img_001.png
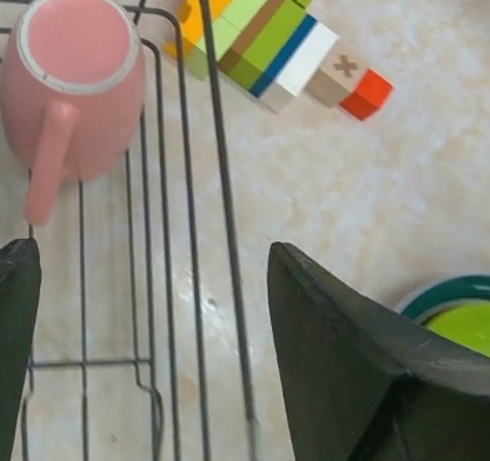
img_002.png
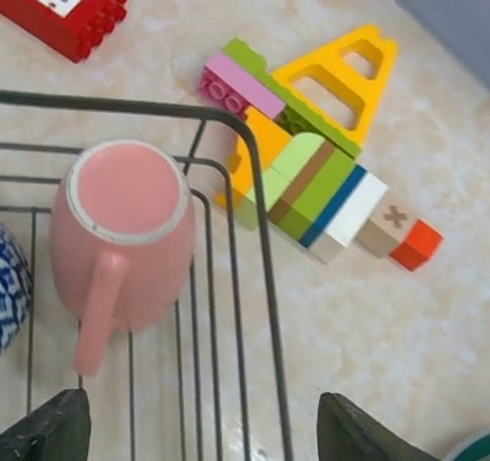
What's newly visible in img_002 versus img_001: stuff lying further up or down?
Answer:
up
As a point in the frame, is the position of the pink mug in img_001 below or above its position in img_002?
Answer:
above
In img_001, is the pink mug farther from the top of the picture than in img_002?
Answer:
no
